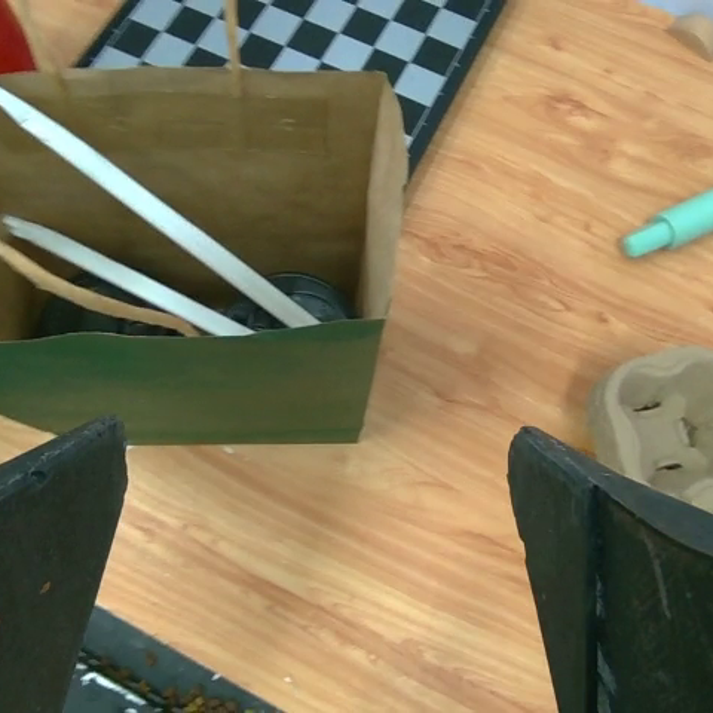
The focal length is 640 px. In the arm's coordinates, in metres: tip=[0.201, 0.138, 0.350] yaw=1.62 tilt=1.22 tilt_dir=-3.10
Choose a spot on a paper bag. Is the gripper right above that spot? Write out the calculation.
Paper bag: pixel (275, 162)
Spot straight below the gripper: (331, 531)
Gap right in the picture ≈ -0.026 m
Gap up in the picture ≈ 0.162 m
Picture right, in the arm's axes = (cos(yaw), sin(yaw)) = (cos(1.62), sin(1.62)) = (-0.049, 0.999)
Picture up, in the arm's axes = (-sin(yaw), cos(yaw)) = (-0.999, -0.049)
Move = gap right × picture right + gap up × picture up = -0.026 × (-0.049, 0.999) + 0.162 × (-0.999, -0.049) = (-0.161, -0.034) m
Target = tip + move = (0.201, 0.138) + (-0.161, -0.034) = (0.040, 0.104) m
Distance to move = √((-0.161)² + (-0.034)²) = 0.165 m
Lined up (within 0.02 m)? 0.165 ≥ 0.02, so no
